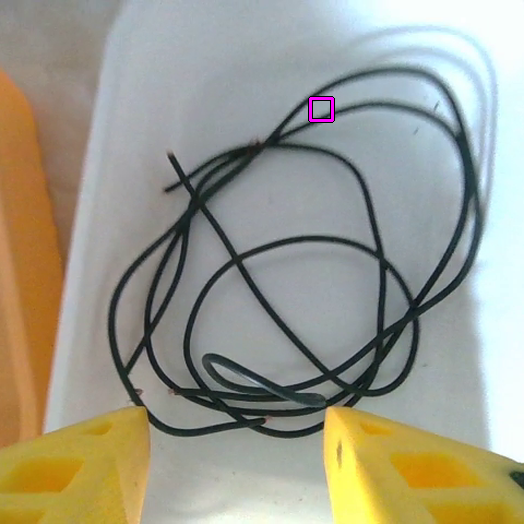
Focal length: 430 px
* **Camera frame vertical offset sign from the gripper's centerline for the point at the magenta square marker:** up
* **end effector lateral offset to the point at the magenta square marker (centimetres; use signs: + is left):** -4.4
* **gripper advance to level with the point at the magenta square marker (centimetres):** 16.1
